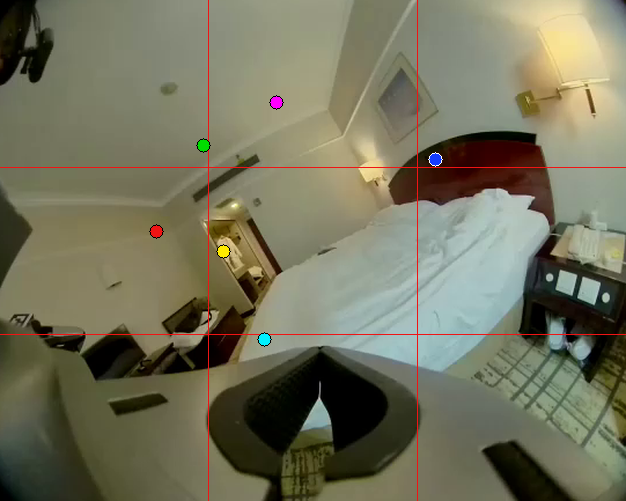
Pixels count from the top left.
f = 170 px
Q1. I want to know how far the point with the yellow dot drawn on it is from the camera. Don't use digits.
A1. three hundred seventy-four centimetres

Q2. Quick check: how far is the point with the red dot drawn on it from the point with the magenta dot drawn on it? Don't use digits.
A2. three hundred seventeen centimetres

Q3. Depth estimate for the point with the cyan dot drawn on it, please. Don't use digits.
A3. ninety-five centimetres

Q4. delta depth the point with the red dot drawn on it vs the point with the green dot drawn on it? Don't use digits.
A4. thirty-seven centimetres

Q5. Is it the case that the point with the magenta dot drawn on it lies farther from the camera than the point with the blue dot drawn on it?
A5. yep

